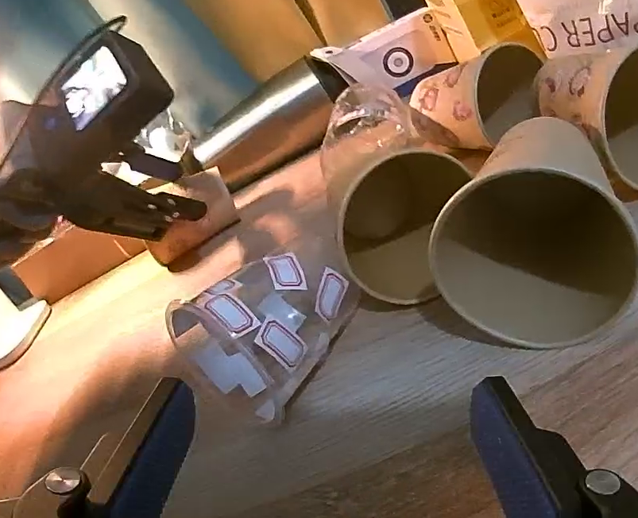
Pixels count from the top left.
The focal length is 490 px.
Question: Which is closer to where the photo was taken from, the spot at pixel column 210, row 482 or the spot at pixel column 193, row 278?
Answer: the spot at pixel column 210, row 482

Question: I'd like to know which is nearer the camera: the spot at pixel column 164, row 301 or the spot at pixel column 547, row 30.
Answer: the spot at pixel column 547, row 30

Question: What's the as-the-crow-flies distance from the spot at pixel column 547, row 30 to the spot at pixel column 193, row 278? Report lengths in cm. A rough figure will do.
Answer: about 34 centimetres

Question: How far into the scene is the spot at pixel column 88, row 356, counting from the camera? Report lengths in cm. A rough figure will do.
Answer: about 38 centimetres

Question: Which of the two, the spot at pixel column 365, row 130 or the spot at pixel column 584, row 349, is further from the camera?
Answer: the spot at pixel column 365, row 130

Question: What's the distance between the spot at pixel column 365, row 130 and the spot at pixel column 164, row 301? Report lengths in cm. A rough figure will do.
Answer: about 21 centimetres

